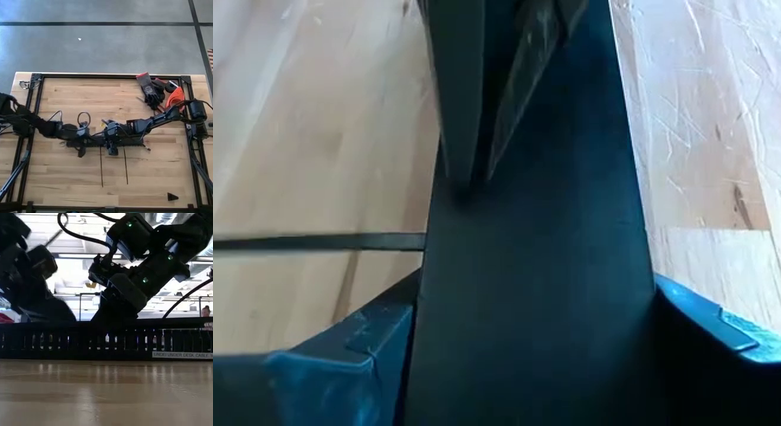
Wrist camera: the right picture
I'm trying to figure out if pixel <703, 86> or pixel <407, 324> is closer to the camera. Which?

Pixel <407, 324>.

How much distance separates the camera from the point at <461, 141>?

78 mm.

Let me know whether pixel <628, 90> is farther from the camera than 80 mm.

Yes.

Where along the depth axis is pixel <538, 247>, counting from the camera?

89 mm.

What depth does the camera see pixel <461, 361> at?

75 mm.

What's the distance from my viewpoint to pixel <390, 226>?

148 mm.

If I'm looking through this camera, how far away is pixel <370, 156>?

163 mm.

